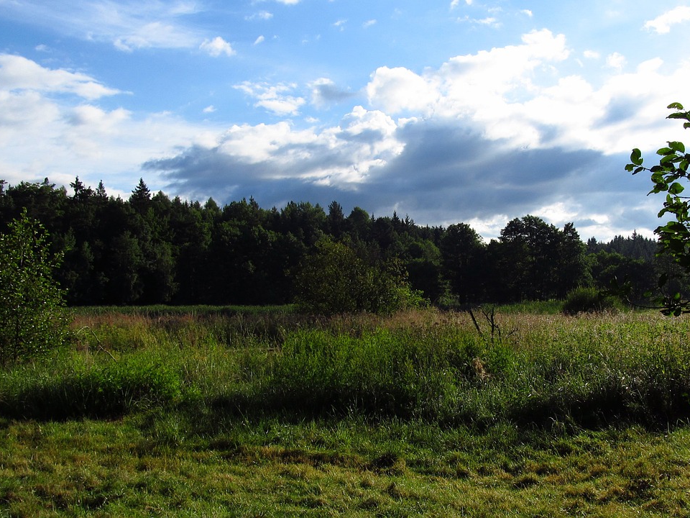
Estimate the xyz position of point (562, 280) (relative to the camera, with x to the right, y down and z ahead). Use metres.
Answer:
(17.87, 1.80, 44.77)

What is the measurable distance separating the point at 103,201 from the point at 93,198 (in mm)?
2017

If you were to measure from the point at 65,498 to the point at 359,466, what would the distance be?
8.08ft

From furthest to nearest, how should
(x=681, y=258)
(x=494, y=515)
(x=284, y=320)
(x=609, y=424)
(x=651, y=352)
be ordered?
(x=284, y=320) → (x=651, y=352) → (x=609, y=424) → (x=494, y=515) → (x=681, y=258)

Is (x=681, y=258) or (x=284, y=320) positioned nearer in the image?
(x=681, y=258)

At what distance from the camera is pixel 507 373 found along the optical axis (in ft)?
25.3

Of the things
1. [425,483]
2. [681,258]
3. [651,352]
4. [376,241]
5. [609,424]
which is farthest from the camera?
[376,241]

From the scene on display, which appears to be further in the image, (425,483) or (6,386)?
(6,386)

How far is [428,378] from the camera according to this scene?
7390 millimetres

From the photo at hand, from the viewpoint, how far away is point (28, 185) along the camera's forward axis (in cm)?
4966

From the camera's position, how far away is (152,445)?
19.8ft

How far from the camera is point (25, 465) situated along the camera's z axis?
5482 mm

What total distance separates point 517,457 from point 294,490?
7.19ft

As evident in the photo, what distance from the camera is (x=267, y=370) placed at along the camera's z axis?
356 inches

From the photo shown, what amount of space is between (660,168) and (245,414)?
5.91 meters

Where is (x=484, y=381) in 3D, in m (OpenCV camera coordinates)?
(1.92, 1.68, 7.54)

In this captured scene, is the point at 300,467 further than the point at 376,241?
No

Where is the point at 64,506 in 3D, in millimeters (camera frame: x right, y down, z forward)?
(-2170, 1918, 4493)

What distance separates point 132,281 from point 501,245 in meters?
31.9

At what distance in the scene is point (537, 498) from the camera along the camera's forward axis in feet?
14.3

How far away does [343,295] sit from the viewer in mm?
19109

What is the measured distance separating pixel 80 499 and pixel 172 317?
1361cm

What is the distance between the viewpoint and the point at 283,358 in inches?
346
